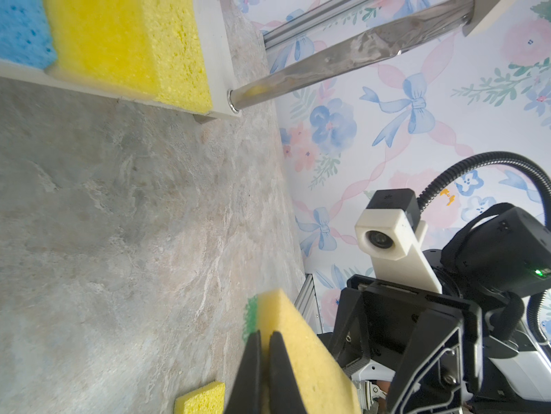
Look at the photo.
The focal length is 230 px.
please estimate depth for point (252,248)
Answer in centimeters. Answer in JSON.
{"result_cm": 46.4}
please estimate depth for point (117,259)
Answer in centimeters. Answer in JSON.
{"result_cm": 21.7}
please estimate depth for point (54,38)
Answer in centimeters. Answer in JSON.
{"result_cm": 12.5}
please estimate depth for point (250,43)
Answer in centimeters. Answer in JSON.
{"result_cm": 58.3}
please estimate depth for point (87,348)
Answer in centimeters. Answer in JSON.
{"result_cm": 18.5}
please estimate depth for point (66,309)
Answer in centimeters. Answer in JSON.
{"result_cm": 17.5}
